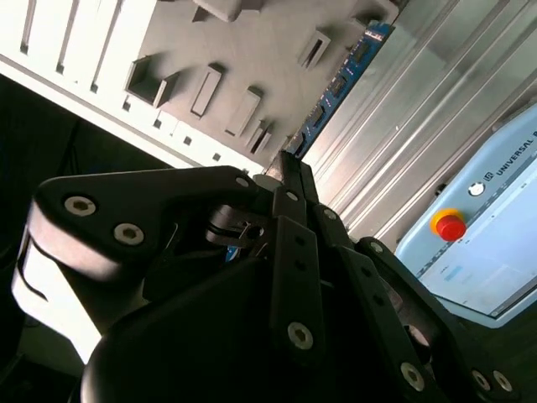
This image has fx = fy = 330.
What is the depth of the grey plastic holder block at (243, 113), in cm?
37.1
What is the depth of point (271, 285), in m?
0.078
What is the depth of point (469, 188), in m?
0.360
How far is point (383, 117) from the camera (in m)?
0.370
